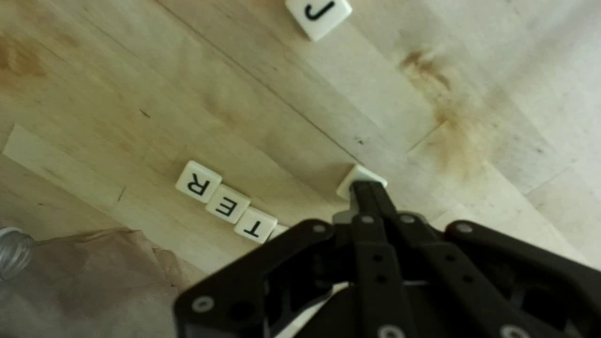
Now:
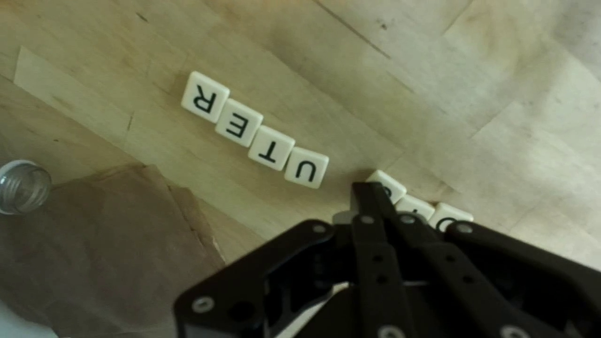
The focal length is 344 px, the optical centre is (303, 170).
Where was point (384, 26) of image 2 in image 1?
[361, 142]
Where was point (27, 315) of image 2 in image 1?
out of view
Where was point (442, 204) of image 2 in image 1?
hidden
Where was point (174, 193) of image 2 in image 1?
[159, 254]
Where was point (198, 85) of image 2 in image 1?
[193, 173]
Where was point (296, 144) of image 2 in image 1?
[279, 223]
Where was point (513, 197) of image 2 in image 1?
hidden
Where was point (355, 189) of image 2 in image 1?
on the gripper
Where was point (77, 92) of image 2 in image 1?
[70, 166]
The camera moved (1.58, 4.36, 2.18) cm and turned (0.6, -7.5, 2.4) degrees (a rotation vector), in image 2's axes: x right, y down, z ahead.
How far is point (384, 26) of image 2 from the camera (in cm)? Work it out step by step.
Match in image 1: (361, 142)
Lens distortion: small
Without the rotation = (361, 142) rotated by (-0.6, 7.5, -2.4) degrees = (407, 141)
Disparity in y = 141 - 26 = 115 px
Pixels from centre = 141 - 170 = -29 px
Depth = (focal length × move down - pixels from centre × move ahead) / disparity = (344 × 4.36 - (-29) × 2.18) / 115 = (1499.84 - (-63.22)) / 115 = 1563.06 / 115 = 13.6 cm
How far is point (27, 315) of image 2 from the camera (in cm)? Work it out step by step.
Match in image 1: out of view, so can't triangulate
Depth ≈ 28.7 cm
